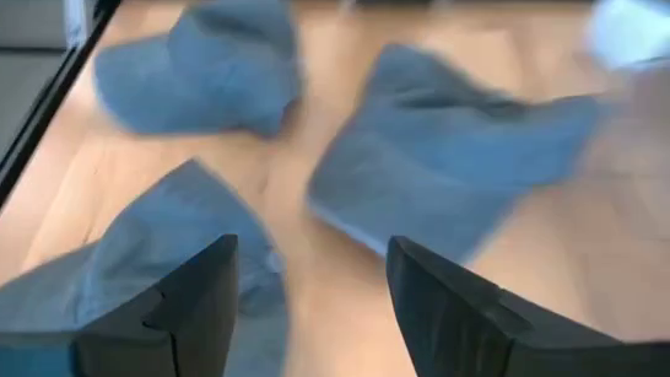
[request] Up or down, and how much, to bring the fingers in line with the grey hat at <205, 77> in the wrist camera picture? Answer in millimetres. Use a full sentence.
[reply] In the gripper's frame, the grey hat at <205, 77> sits relative to its pointing line, up or down, at 31 mm up.
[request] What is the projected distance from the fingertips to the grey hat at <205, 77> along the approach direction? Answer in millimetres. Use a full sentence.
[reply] The grey hat at <205, 77> lies ahead of the gripper tips, along the gripper axis, by 278 mm.
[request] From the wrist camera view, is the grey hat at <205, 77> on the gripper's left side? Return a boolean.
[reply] true
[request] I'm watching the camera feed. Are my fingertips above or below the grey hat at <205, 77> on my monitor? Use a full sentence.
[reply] In the image, the fingertips are below the grey hat at <205, 77>.
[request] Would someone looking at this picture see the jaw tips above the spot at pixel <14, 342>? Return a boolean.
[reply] True.
